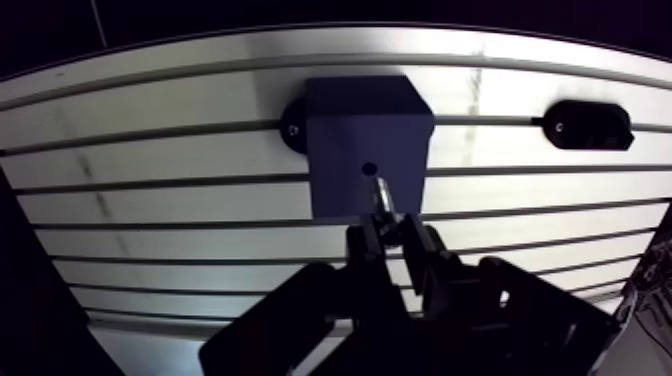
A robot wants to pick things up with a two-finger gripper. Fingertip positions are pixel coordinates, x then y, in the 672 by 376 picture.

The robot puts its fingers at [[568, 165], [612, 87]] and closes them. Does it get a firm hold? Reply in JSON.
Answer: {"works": true}

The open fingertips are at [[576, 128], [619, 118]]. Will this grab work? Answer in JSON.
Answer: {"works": false, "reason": "too_narrow"}

